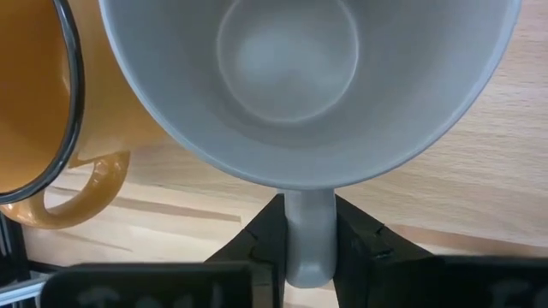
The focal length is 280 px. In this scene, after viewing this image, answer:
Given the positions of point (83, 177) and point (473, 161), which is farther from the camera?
point (83, 177)

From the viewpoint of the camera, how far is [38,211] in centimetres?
13.4

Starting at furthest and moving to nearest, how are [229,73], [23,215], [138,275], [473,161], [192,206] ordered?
[192,206] > [473,161] > [23,215] > [229,73] > [138,275]

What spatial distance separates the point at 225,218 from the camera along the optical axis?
36.5 centimetres

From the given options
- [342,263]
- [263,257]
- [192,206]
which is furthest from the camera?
[192,206]

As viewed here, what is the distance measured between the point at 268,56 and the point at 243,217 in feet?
0.909

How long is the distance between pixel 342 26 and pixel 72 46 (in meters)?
0.095

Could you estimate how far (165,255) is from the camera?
1.313ft

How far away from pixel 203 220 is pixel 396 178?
275 millimetres

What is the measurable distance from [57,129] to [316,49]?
0.513 ft

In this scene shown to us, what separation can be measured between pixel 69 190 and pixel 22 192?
1.191ft

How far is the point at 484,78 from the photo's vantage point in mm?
66

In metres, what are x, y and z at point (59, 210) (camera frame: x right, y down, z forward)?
(-0.117, 0.030, 0.149)

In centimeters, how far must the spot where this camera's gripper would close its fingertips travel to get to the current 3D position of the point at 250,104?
4.4

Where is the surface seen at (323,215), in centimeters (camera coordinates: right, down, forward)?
(1.5, 1.8, 8.4)

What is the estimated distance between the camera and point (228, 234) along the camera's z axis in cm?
37.0

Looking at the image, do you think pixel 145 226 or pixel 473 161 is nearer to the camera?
pixel 473 161

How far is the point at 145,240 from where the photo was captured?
1.315 feet

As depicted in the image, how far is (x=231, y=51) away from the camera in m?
0.112

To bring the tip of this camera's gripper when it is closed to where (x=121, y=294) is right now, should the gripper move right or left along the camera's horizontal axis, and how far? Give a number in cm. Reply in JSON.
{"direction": "left", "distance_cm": 3.0}

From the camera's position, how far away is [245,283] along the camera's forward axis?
0.040m

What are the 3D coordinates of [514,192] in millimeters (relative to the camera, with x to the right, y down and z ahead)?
(136, 21, 156)

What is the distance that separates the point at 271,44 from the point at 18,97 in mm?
149

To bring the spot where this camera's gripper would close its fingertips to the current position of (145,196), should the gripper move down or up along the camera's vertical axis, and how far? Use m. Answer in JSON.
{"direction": "down", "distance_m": 0.038}

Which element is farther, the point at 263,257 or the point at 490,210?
the point at 490,210

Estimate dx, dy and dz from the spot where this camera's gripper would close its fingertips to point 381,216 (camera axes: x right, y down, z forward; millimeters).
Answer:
(57, 20, 66)

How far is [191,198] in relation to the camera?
0.366m
